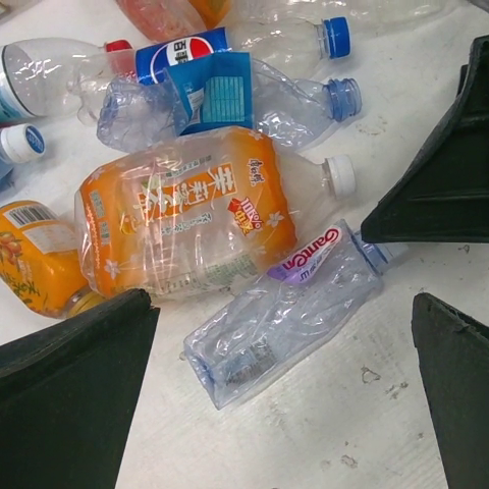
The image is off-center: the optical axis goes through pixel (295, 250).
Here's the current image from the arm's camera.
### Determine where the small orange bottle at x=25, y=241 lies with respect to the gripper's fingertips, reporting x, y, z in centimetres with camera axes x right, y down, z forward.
(-19.3, -2.3, 17.3)

